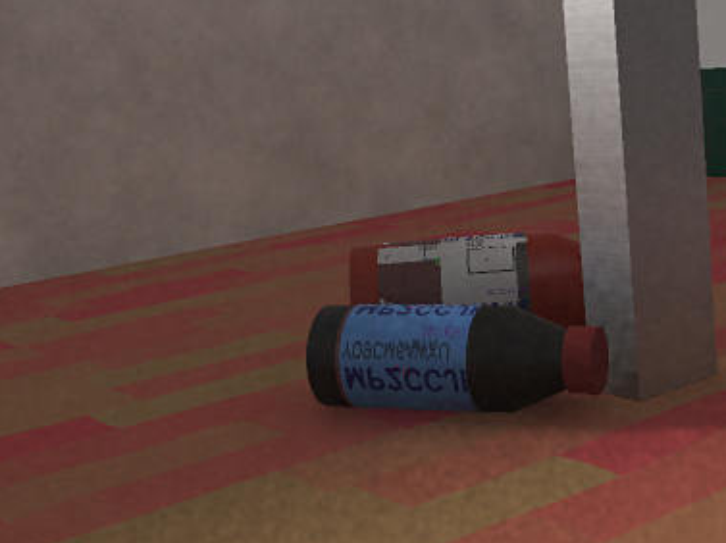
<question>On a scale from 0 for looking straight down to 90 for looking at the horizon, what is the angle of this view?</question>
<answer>Approximately 80°</answer>
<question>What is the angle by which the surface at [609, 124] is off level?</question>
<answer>Approximately 90°</answer>
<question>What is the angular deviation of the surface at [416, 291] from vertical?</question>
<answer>Approximately 18°</answer>
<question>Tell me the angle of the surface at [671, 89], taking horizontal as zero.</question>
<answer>Approximately 90°</answer>
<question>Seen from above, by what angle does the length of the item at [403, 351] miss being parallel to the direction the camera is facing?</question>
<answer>Approximately 63°</answer>
